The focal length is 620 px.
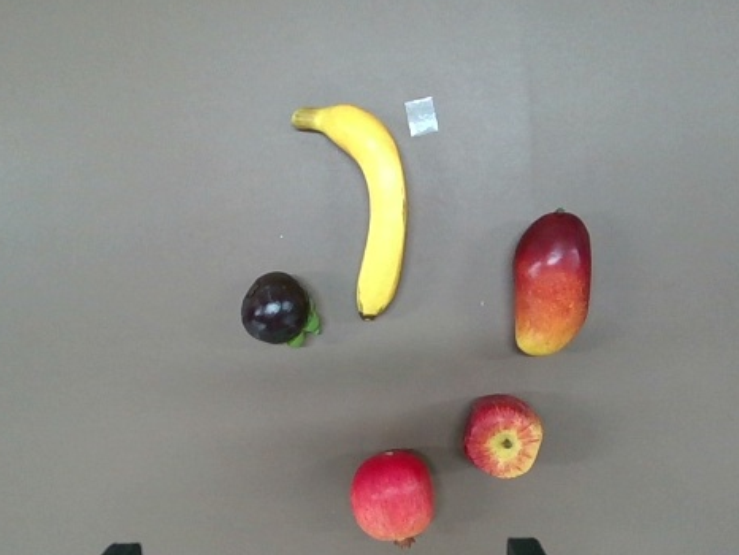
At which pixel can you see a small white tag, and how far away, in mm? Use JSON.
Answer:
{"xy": [421, 118], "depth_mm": 544}

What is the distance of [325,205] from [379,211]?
62mm

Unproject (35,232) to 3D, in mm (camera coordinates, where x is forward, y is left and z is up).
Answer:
(581, 315, 42)

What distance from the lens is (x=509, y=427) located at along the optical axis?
0.502 meters

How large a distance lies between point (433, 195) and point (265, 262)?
163mm

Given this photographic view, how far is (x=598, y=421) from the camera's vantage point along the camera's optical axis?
554 mm

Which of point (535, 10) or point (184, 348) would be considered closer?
point (535, 10)

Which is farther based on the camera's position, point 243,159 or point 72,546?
point 72,546

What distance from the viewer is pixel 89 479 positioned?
0.601 m

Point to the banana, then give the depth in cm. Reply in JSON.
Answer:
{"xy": [379, 205], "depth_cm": 51.9}

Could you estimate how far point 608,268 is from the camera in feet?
1.775

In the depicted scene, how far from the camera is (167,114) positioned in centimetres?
56.1

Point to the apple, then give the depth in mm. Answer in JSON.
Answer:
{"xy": [501, 435], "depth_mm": 502}

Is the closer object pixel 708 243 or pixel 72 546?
pixel 708 243

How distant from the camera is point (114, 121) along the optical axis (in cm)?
56.5

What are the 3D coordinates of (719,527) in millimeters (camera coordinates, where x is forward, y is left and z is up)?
(553, -326, -233)

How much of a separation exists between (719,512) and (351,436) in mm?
349

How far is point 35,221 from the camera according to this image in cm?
58.0

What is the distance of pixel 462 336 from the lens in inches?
21.97

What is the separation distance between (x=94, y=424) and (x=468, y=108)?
0.463 meters
